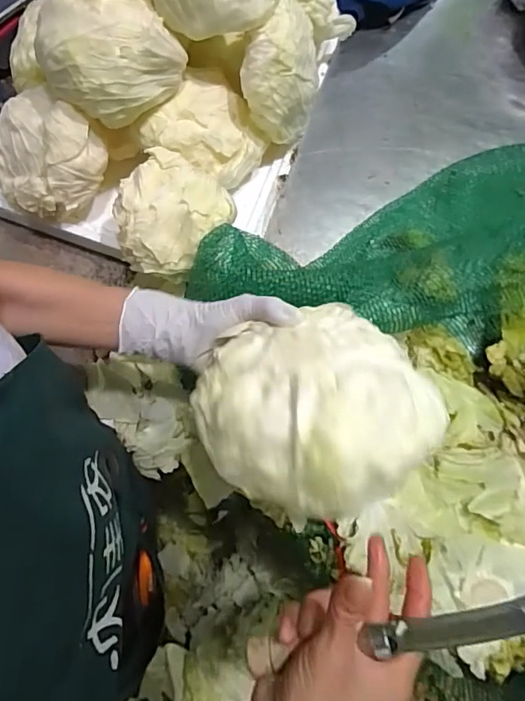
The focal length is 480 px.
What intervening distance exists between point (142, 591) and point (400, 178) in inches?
24.23

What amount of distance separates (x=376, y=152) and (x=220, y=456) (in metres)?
0.545

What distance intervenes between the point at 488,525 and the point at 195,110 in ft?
1.732

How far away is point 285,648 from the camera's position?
14.48 inches

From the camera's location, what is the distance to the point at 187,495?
3.618ft

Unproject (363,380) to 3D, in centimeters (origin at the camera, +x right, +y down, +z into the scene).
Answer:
(5.8, 1.2, 33.3)

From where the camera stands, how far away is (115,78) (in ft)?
1.478

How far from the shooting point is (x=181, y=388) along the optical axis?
0.557m

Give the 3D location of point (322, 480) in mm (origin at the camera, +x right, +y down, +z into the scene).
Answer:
(29, 68, 316)

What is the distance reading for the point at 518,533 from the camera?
54.5cm

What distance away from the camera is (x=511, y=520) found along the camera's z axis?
0.534 m

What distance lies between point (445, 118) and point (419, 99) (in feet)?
0.166

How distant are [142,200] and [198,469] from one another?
0.980 ft

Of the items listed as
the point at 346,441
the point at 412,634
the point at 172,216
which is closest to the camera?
the point at 346,441

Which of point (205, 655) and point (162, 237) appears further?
point (205, 655)

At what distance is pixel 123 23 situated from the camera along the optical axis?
43.3 centimetres

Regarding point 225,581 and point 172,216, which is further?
point 225,581

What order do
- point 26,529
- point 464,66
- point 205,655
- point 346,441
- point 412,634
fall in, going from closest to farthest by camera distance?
1. point 26,529
2. point 346,441
3. point 412,634
4. point 464,66
5. point 205,655

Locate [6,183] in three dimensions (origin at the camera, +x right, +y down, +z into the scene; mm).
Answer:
(-335, -217, 544)

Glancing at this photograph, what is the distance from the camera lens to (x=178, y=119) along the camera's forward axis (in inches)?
20.61

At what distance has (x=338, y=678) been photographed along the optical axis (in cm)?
33.0

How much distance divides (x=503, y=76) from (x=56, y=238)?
0.743 m

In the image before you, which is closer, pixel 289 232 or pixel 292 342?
pixel 292 342
